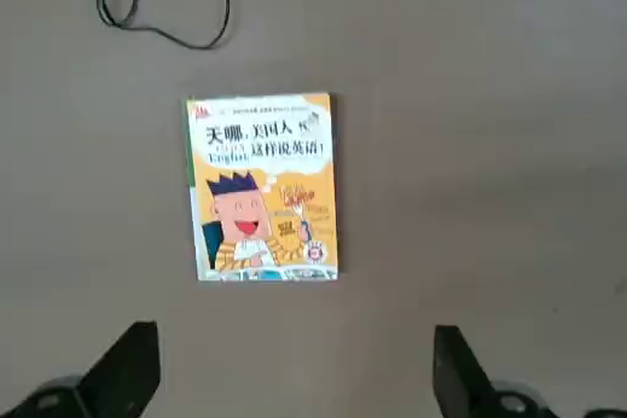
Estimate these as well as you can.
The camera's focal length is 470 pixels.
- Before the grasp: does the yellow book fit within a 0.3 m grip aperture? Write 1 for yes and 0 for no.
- 1
